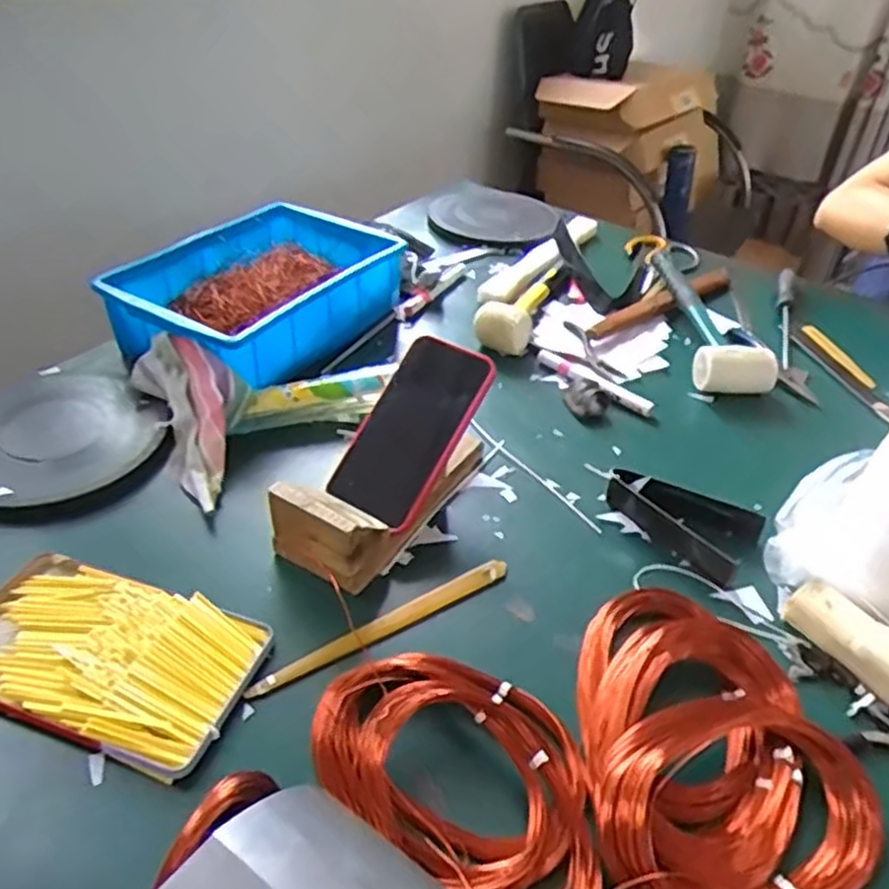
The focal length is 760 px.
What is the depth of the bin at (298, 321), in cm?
86.6
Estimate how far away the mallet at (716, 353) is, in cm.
89.6
